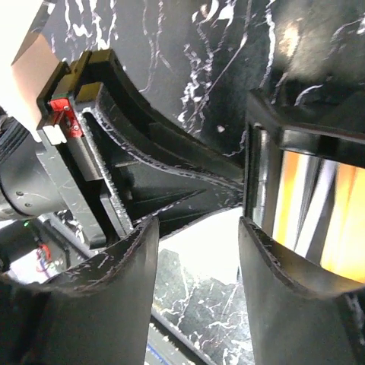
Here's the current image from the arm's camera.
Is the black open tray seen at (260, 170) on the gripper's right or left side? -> right
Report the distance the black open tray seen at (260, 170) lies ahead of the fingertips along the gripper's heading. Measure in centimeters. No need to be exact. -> around 3 cm
